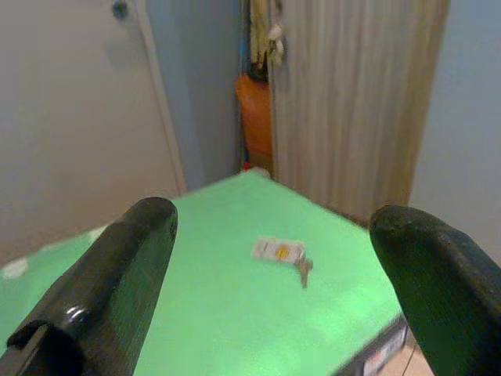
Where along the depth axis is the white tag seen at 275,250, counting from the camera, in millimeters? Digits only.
508
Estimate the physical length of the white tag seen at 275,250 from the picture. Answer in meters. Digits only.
0.082
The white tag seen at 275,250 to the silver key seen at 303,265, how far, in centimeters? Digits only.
5.4
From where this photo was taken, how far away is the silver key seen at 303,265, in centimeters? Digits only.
47.4
